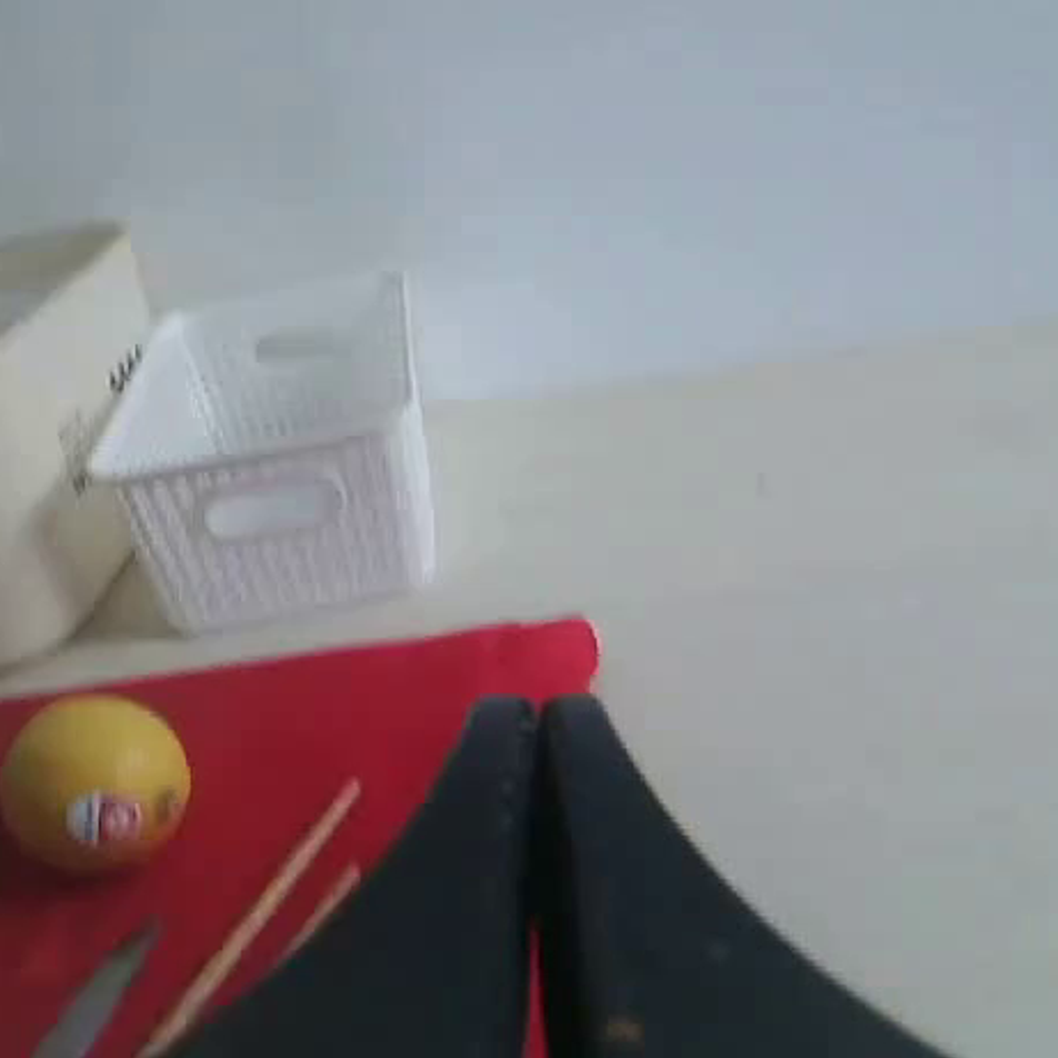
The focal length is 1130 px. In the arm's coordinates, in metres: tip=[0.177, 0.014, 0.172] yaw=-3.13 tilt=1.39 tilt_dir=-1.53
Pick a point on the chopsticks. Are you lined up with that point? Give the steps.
Chopsticks: pixel (262, 909)
Where the gripper would land if it went straight down: below the picture
Gap right in the picture: about -0.125 m
Gap up in the picture: about 0.161 m
Picture right, in the arm's axes = (cos(yaw), sin(yaw)) = (cos(-3.13), sin(-3.13)) = (-1.000, -0.012)
Picture up, in the arm's axes = (-sin(yaw), cos(yaw)) = (0.012, -1.000)
Move = gap right * picture right + gap up * picture up = -0.125 * (-1.000, -0.012) + 0.161 * (0.012, -1.000) = (0.127, -0.160) m
New position = tip + move = (0.177, 0.014) + (0.127, -0.160) = (0.304, -0.146) m
Distance to move = sqrt(0.127^2 + (-0.160)^2) = 0.204 m
Lined up (within 0.02 m)? 0.204 >= 0.02, so no
